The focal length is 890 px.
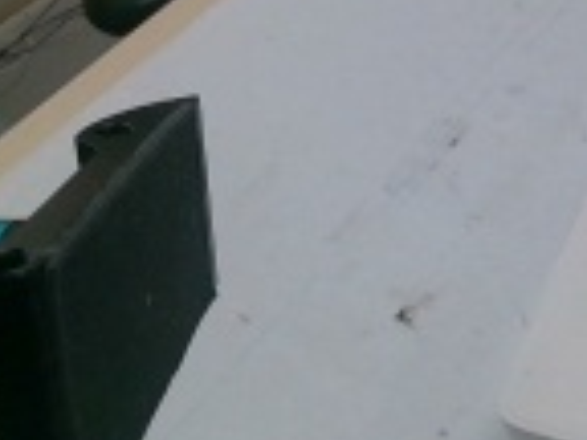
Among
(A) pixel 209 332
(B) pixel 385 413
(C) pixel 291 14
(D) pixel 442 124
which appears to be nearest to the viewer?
(B) pixel 385 413

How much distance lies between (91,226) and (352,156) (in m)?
0.26

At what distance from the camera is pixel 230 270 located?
0.32 meters

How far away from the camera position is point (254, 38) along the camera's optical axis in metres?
0.43

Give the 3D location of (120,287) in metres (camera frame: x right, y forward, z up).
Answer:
(-0.015, 0.082, -0.006)

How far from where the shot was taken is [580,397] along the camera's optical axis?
0.618ft

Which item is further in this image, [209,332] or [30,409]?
[209,332]

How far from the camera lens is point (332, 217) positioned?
315 millimetres

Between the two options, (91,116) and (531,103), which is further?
(91,116)

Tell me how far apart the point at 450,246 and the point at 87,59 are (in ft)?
6.22

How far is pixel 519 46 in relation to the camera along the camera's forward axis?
335 millimetres

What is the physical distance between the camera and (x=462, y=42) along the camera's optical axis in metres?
0.35

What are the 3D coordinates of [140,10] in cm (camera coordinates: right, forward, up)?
(-19.0, 115.1, 26.8)

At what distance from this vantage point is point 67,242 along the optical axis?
73mm

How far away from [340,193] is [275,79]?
96 millimetres

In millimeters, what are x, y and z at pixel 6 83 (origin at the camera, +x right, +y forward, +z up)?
(-651, 2158, 321)

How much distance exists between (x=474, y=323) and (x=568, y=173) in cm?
6.3

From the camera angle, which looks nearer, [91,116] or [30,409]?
[30,409]

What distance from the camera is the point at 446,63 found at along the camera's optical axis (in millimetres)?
349

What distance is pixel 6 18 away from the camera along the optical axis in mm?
2421

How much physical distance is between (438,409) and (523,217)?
0.227 feet

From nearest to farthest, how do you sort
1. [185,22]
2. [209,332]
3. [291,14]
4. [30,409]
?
1. [30,409]
2. [209,332]
3. [291,14]
4. [185,22]
